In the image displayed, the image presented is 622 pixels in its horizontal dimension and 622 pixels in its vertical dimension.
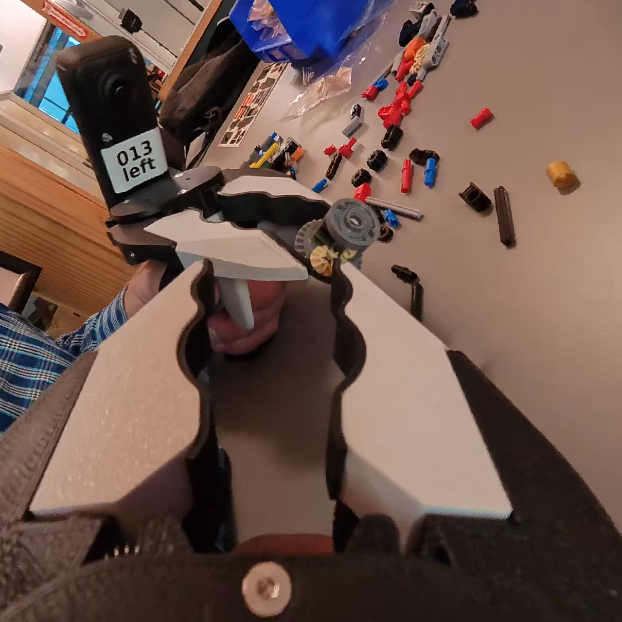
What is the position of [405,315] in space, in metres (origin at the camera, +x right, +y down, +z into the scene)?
(0.023, 0.001, 0.107)

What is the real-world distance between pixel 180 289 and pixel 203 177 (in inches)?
6.04

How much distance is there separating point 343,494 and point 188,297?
0.061m

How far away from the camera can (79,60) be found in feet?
0.639

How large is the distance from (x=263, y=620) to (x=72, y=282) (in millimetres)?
815

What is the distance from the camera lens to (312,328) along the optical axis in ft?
0.856

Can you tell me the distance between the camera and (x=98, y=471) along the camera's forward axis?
64 millimetres

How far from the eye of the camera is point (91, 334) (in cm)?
33.0

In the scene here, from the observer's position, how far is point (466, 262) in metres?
0.193

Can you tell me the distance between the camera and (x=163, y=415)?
7.4 cm

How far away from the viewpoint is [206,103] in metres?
0.831

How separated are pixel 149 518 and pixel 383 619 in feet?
0.120

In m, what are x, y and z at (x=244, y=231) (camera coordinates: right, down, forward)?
(-0.029, -0.034, 0.170)

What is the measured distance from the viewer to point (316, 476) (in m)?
0.203

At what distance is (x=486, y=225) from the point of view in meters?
0.193

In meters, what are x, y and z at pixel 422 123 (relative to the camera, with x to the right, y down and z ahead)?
(0.068, -0.120, 0.269)
